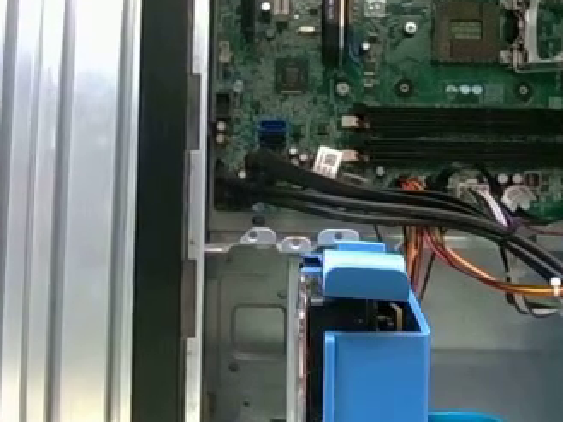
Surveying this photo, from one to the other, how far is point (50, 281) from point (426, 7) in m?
0.301

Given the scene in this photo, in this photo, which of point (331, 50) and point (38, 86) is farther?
point (38, 86)

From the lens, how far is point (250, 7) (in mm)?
428

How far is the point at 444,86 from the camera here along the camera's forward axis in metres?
0.423

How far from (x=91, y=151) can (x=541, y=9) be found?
30.5 centimetres

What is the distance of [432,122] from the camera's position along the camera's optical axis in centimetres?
41.9

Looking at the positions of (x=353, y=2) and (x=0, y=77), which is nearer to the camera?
(x=353, y=2)

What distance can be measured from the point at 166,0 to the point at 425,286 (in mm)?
251

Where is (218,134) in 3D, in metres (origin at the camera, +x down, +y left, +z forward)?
(-0.048, 0.039, 0.422)

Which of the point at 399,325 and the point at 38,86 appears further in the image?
the point at 38,86

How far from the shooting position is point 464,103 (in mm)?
422

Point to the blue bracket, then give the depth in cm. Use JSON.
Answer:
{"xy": [372, 368], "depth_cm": 12.9}

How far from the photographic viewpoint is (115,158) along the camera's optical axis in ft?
1.476

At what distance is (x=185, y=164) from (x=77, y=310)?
21.5cm

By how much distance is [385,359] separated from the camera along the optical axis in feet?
0.424

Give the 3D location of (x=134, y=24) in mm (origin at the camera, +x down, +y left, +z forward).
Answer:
(-124, 98, 454)

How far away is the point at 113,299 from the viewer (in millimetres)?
446

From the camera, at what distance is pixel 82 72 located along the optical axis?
454mm
